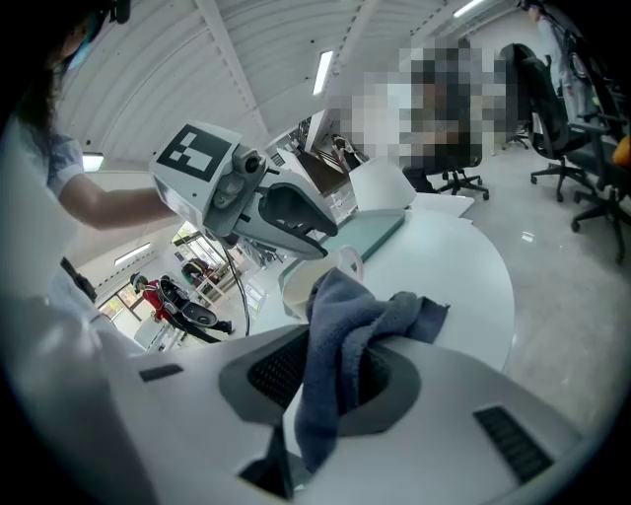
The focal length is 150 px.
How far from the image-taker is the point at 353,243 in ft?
1.19

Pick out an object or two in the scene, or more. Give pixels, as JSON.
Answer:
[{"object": "mug", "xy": [312, 280]}, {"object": "dark blue cloth", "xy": [340, 329]}]

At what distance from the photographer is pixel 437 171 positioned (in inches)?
39.41

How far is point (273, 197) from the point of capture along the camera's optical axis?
164 millimetres

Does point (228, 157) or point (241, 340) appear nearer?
point (241, 340)

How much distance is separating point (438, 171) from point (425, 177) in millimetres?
131

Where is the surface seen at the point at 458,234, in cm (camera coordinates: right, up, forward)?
(20.9, 2.5, 17.7)

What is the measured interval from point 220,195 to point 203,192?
0.082 ft

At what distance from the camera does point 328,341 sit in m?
0.08

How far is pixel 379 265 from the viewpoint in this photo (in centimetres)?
24.2

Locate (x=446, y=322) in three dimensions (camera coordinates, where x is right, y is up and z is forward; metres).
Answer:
(0.124, -0.070, 0.113)

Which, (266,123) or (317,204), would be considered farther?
(266,123)

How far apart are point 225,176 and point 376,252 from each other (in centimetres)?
26.1

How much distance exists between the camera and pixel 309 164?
4924 millimetres

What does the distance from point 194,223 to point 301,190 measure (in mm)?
119

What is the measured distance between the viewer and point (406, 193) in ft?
1.32

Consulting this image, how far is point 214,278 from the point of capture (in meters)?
3.79
